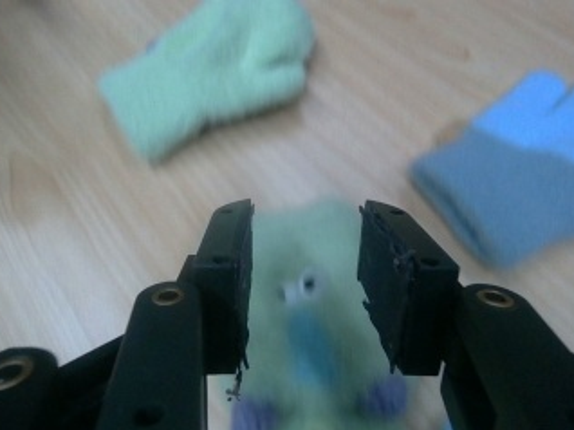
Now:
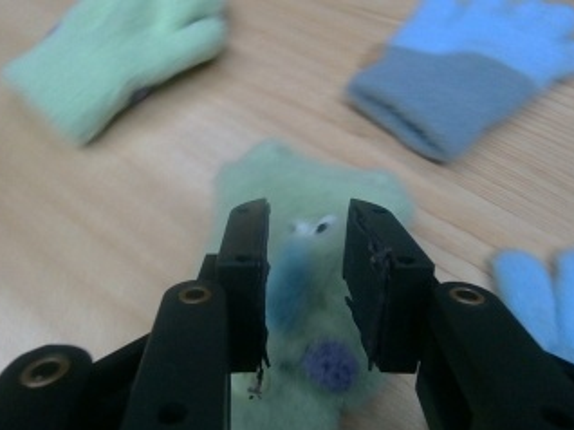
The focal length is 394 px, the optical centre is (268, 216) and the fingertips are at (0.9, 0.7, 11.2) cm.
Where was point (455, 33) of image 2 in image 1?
[548, 126]
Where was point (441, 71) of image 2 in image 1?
[518, 170]
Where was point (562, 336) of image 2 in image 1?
out of view
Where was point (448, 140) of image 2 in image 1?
[500, 248]
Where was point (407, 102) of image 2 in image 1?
[467, 200]
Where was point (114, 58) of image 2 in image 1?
[197, 85]
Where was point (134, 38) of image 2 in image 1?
[218, 69]
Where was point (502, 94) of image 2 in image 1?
out of view
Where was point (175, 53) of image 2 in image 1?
[251, 91]
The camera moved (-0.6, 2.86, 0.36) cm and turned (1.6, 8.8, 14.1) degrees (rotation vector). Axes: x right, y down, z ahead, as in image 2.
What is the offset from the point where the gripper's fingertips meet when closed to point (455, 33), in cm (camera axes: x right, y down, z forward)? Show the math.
Same point in image 1: (548, 126)
Lens distortion: small
Without the rotation = (548, 126) rotated by (-1.6, -8.8, -14.1) degrees = (439, 92)
Disparity in y = 92 − 33 = 59 px
Pixels from centre = 92 − 216 = -124 px
Depth = (focal length × move down − pixels from centre × move ahead) ÷ disparity = (394 × 2.86 − (-124) × 0.36) ÷ 59 = (1126.84 − (-44.64)) ÷ 59 = 1171.48 ÷ 59 = 19.9 cm
Right of the camera = (x − centre x) × depth ÷ focal length = (455 − 268) × 19.9 ÷ 394 = 9.4 cm
Down from the camera = (y − centre y) × depth ÷ focal length = (33 − 216) × 19.9 ÷ 394 = -9.2 cm
Offset = (right, down, depth) − fingertips = (9.4, -9.2, 19.9) − (0.9, 0.7, 11.2) = (8.5, -9.9, 8.7) cm
If I closed now, would that point be between the fingertips? no
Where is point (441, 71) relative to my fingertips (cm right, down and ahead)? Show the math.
Same point in image 1: (518, 170)
Lens distortion: small
Without the rotation = (518, 170) rotated by (-1.6, -8.8, -14.1) degrees = (424, 136)
Disparity in y = 136 − 71 = 65 px
Pixels from centre = 136 − 216 = -80 px
Depth = (focal length × move down − pixels from centre × move ahead) ÷ disparity = (394 × 2.86 − (-80) × 0.36) ÷ 65 = (1126.84 − (-28.8)) ÷ 65 = 1155.64 ÷ 65 = 17.8 cm
Right of the camera = (x − centre x) × depth ÷ focal length = (441 − 268) × 17.8 ÷ 394 = 7.8 cm
Down from the camera = (y − centre y) × depth ÷ focal length = (71 − 216) × 17.8 ÷ 394 = -6.6 cm
Offset = (right, down, depth) − fingertips = (7.8, -6.6, 17.8) − (0.9, 0.7, 11.2) = (6.9, -7.3, 6.6) cm
If I closed now, would that point be between the fingertips? no
